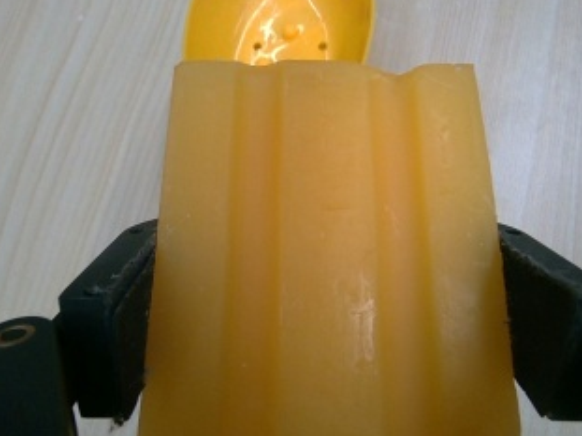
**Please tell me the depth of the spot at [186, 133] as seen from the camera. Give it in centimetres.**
About 8.1 cm.

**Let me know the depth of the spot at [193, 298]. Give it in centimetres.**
7.5 cm, roughly.

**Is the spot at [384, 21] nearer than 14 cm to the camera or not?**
no

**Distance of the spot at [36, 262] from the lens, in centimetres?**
About 21.5 cm from the camera.

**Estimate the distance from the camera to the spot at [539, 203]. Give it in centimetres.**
It's about 19.5 cm away.

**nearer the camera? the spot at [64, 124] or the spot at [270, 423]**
The spot at [270, 423] is the nearer one.

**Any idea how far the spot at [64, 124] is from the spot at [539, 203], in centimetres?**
roughly 25.4 cm

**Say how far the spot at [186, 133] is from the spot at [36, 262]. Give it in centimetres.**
18.1 cm

